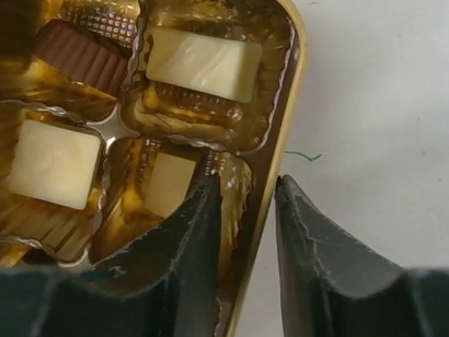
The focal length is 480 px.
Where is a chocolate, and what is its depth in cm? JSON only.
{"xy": [88, 57], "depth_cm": 14.9}
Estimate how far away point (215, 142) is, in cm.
15.4
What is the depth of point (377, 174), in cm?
18.9
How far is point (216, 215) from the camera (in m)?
0.12
